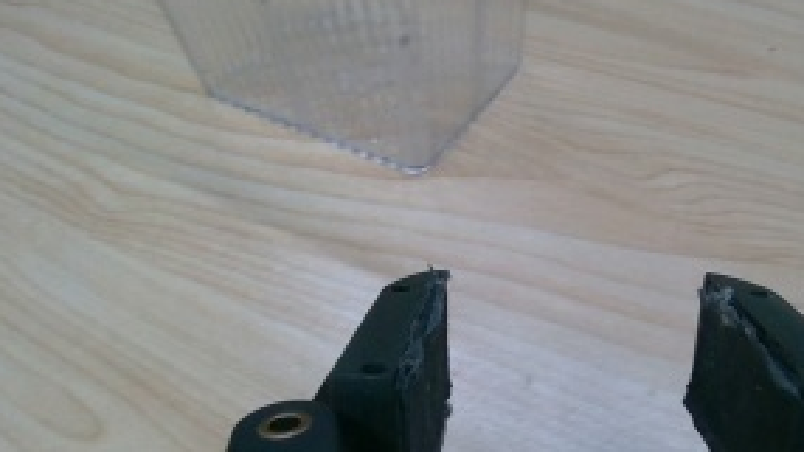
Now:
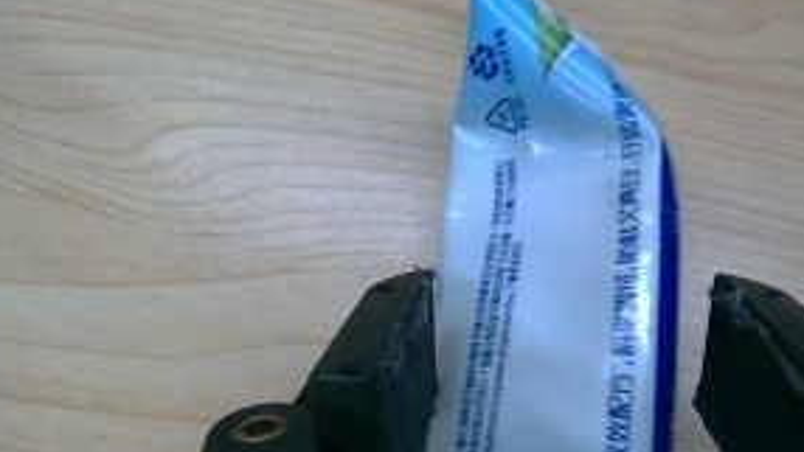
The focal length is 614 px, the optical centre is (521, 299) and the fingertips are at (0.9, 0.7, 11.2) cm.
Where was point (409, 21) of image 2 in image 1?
out of view
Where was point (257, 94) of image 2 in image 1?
[722, 159]
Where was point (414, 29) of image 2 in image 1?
out of view
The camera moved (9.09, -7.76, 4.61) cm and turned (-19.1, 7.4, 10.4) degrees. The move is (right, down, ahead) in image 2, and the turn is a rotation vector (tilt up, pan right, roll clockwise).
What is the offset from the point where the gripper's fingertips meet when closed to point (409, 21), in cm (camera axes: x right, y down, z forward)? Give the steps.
In image 1: out of view, so can't triangulate
Estimated depth ≈ 15.4 cm
Right of the camera ≈ -2.9 cm
Down from the camera ≈ -7.1 cm
Offset = (right, down, depth) - fingertips = (-2.9, -7.1, 15.4) - (0.9, 0.7, 11.2) = (-3.8, -7.8, 4.2) cm
Would closing now pinch that exact spot? no
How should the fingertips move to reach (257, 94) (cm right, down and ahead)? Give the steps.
In image 1: (722, 159)
Lens distortion: small
Corrected for the turn = (722, 159) rotated by (19.1, -7.4, -10.4) degrees = (609, -107)
Parallax in x = 609 - 257 = 352 px
Pixels from centre = 609 - 521 = 88 px
Depth = (focal length * move right - pixels from centre * move ahead) / parallax = (614 * 9.09 - 88 * 4.61) / 352 = (5581.26 - 405.68) / 352 = 5175.58 / 352 = 14.7 cm
Right of the camera = (x - centre x) * depth / focal length = (257 - 521) * 14.7 / 614 = -6.3 cm
Down from the camera = (y - centre y) * depth / focal length = (94 - 299) * 14.7 / 614 = -4.9 cm
Offset = (right, down, depth) - fingertips = (-6.3, -4.9, 14.7) - (0.9, 0.7, 11.2) = (-7.2, -5.6, 3.5) cm
Would closing now pinch that exact spot? no
